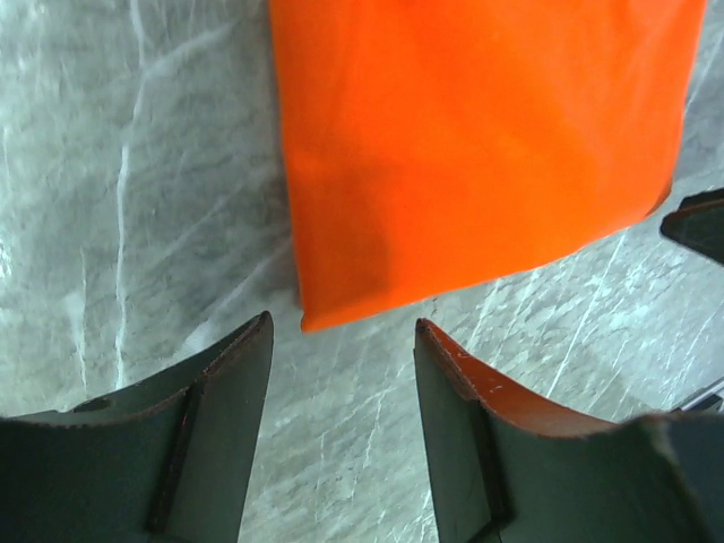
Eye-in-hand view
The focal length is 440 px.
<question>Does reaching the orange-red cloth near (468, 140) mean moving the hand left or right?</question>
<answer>right</answer>
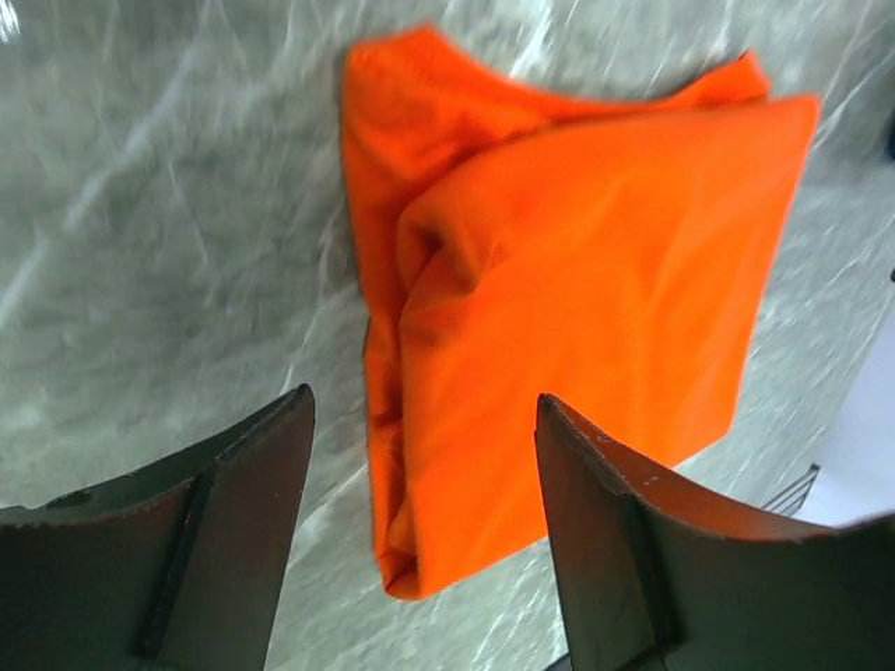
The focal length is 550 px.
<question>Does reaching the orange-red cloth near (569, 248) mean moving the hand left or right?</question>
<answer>right</answer>
